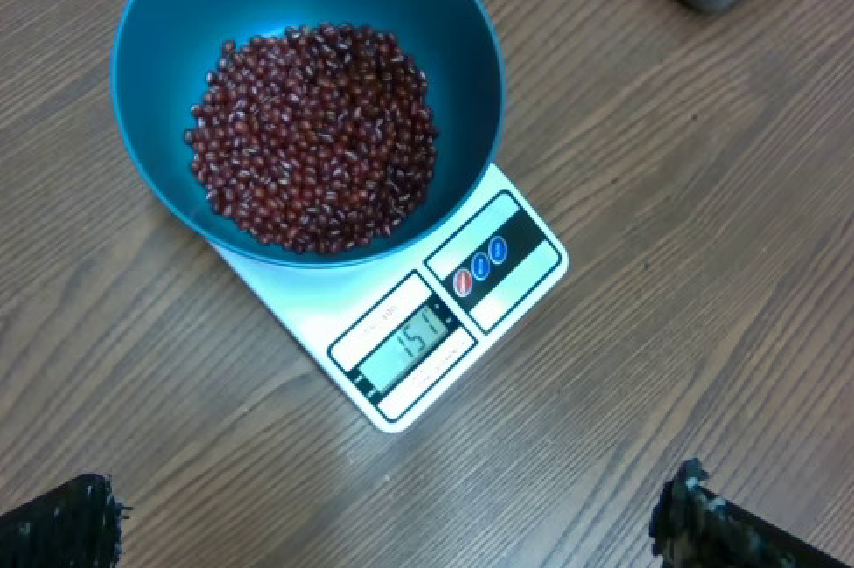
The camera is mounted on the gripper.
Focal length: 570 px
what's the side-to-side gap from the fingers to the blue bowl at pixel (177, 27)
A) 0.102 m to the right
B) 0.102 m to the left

B

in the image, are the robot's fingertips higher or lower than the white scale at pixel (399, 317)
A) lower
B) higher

A

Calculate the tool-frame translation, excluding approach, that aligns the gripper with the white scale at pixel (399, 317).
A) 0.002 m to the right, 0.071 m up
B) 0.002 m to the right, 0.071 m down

B

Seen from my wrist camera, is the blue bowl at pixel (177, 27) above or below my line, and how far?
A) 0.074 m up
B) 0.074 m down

A

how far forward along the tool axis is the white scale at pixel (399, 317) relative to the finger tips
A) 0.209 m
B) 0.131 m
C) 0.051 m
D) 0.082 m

A

